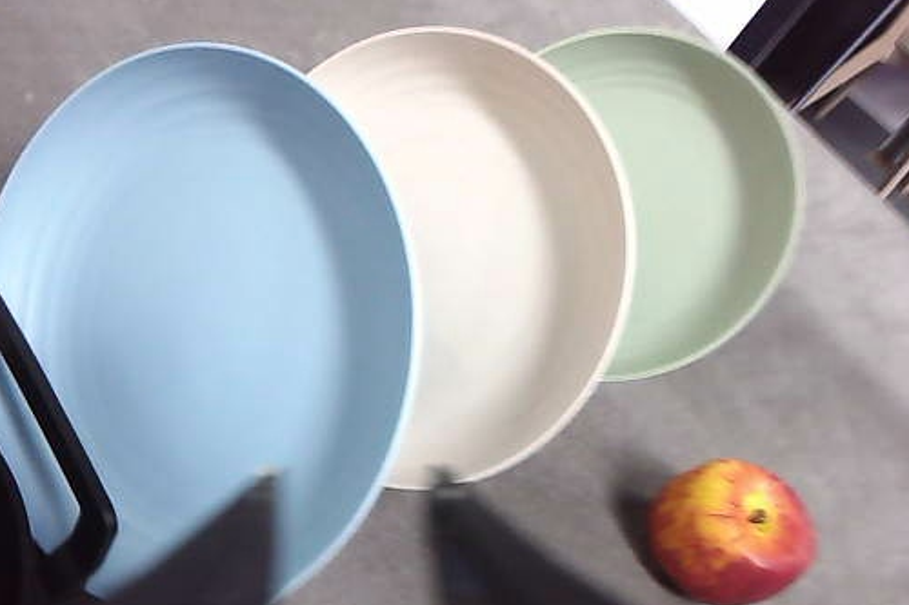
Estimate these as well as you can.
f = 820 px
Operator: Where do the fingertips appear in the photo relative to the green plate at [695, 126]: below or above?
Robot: below
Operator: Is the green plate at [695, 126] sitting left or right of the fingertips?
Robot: right
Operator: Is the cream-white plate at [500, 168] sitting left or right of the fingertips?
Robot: right
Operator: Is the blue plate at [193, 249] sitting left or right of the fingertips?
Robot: left
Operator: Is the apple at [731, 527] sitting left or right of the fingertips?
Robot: right
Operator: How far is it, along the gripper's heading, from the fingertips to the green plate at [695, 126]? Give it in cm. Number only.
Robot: 35.8
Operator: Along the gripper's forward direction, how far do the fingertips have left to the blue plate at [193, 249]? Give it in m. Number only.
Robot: 0.185
